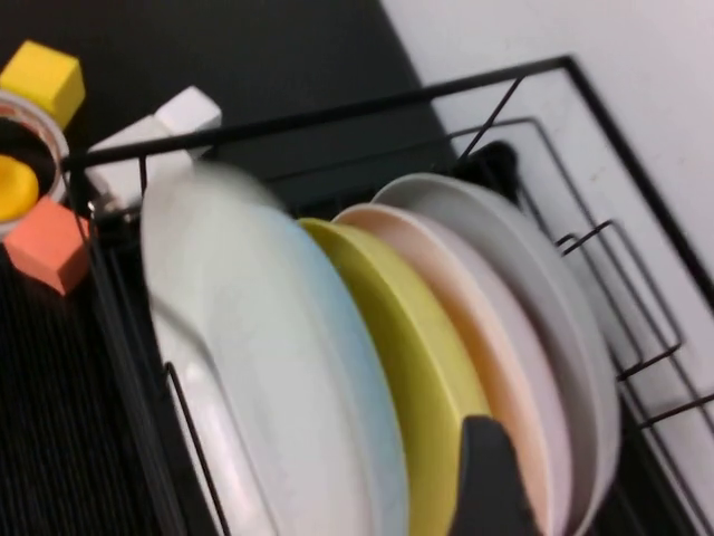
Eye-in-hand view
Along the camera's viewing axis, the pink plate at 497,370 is 24.6 cm out.
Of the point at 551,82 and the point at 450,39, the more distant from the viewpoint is the point at 450,39.
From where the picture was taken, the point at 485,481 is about 9.1 cm away.
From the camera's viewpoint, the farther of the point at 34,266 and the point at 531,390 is the point at 34,266.
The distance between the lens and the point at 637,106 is 39.8 cm.
